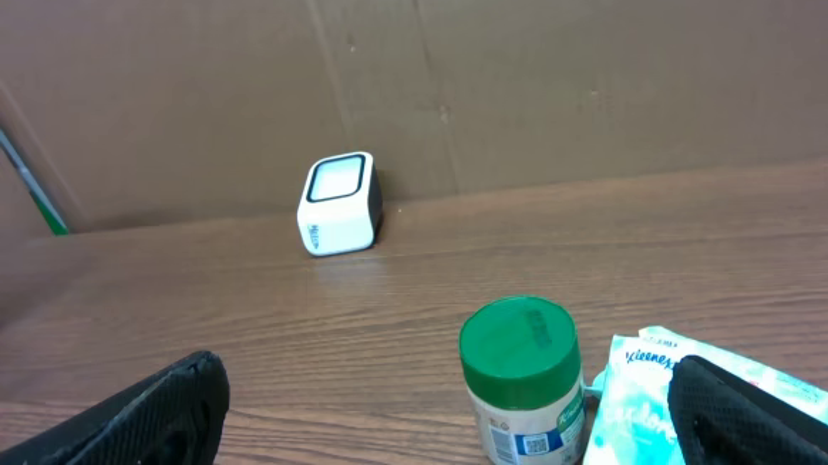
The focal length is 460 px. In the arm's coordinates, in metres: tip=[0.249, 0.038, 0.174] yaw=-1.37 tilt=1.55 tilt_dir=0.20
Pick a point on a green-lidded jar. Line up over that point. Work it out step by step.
Green-lidded jar: at (519, 353)
Spot straight below the gripper: below the picture
Error right in the picture ≈ 0.015 m
Error up in the picture ≈ 0.111 m
Picture right, in the arm's axes = (cos(yaw), sin(yaw)) = (cos(-1.37), sin(-1.37)) = (0.199, -0.980)
Picture up, in the arm's axes = (-sin(yaw), cos(yaw)) = (0.980, 0.199)
Move = error right × picture right + error up × picture up = 0.015 × (0.199, -0.980) + 0.111 × (0.980, 0.199) = (0.112, 0.007) m
New position = tip + move = (0.249, 0.038) + (0.112, 0.007) = (0.361, 0.045) m
Length of the move = √(0.112² + 0.007²) = 0.112 m
Lined up already (within 0.02 m)? 0.112 ≥ 0.02, so no
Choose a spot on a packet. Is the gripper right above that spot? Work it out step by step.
Packet: at (633, 435)
Spot straight below the gripper: below the picture
Error right in the picture ≈ 0.064 m
Error up in the picture ≈ 0.090 m
Picture right, in the arm's axes = (cos(yaw), sin(yaw)) = (cos(-1.37), sin(-1.37)) = (0.199, -0.980)
Picture up, in the arm's axes = (-sin(yaw), cos(yaw)) = (0.980, 0.199)
Move = error right × picture right + error up × picture up = 0.064 × (0.199, -0.980) + 0.090 × (0.980, 0.199) = (0.101, -0.045) m
New position = tip + move = (0.249, 0.038) + (0.101, -0.045) = (0.350, -0.007) m
Length of the move = √(0.101² + (-0.045)²) = 0.111 m
Lined up (within 0.02 m)? 0.111 ≥ 0.02, so no
